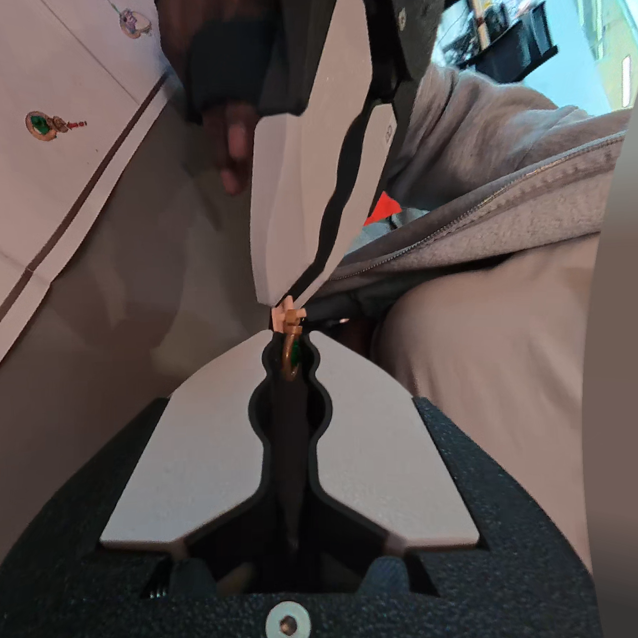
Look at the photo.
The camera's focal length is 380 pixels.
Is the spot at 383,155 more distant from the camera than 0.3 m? no
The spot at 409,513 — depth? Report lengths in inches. It's about 2.6 in away.
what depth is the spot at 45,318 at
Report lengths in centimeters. Depth: 11.6 cm.
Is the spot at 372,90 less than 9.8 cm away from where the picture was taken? no
